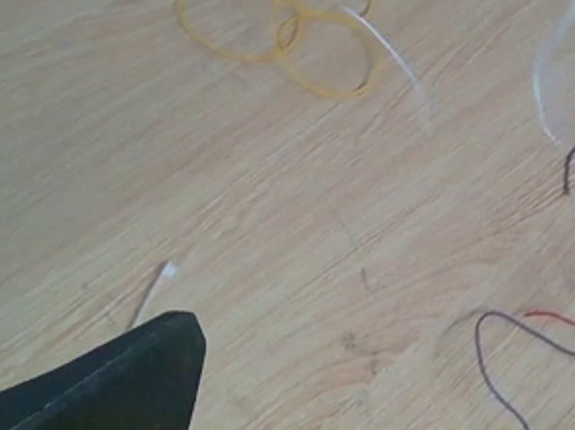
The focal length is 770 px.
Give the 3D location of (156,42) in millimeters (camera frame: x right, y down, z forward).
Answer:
(-84, -114, 537)

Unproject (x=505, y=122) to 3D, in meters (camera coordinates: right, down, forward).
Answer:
(0.159, -0.068, 0.546)

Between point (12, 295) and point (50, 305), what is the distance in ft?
0.064

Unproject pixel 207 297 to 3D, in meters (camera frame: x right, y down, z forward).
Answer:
(-0.044, 0.047, 0.451)

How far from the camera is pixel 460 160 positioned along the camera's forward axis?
0.524 metres

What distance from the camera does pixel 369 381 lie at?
0.437 metres

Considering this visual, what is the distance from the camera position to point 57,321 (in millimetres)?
435

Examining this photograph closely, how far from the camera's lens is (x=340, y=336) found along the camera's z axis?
0.449 meters

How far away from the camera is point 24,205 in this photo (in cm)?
46.7

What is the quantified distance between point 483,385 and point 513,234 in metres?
0.111

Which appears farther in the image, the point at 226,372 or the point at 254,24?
the point at 254,24

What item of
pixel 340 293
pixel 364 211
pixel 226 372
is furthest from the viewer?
pixel 364 211

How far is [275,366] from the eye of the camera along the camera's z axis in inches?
17.16

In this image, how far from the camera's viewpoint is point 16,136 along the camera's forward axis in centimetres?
48.8

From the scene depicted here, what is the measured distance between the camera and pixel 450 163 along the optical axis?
522mm

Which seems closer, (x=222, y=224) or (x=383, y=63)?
(x=222, y=224)

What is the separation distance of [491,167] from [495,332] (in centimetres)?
12.4

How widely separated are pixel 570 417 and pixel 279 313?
0.186 m

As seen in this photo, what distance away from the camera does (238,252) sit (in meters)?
0.468

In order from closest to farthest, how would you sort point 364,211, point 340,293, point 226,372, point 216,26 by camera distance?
point 226,372, point 340,293, point 364,211, point 216,26

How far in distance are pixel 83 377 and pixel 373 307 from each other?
360 mm

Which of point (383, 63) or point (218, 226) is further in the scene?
point (383, 63)

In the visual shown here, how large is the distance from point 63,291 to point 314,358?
0.465 ft
